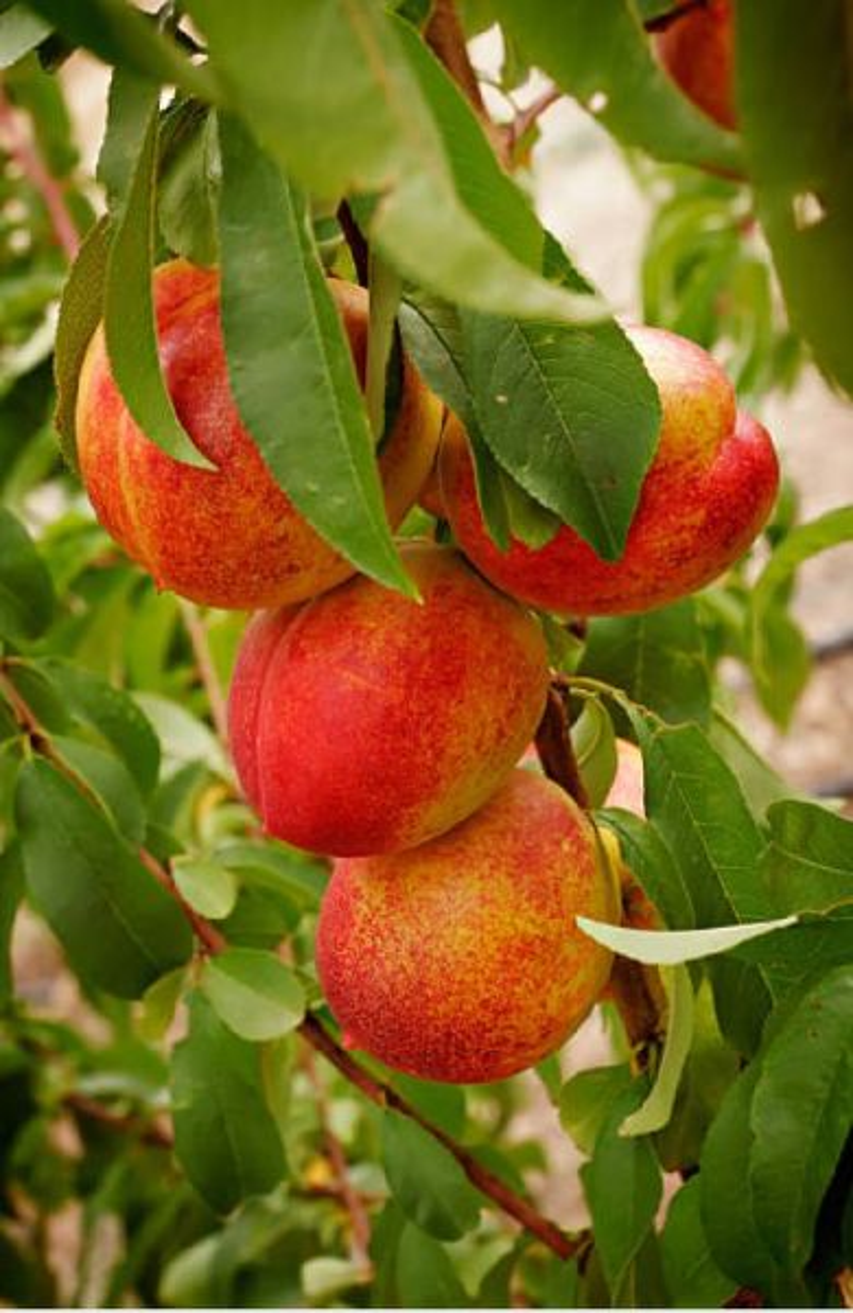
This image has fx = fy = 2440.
<question>What is the distance between the red and yellow nectarine @ 239,493 and the green leaf @ 298,362, measured point to point?</question>
<answer>7 cm</answer>
<question>Confirm or deny: the red and yellow nectarine @ 239,493 is wider than 4 cm. (yes/no)</question>
<answer>yes</answer>
<question>Say which is nearer to the lens: the green leaf @ 298,362 or the red and yellow nectarine @ 239,493.</question>
<answer>the green leaf</answer>
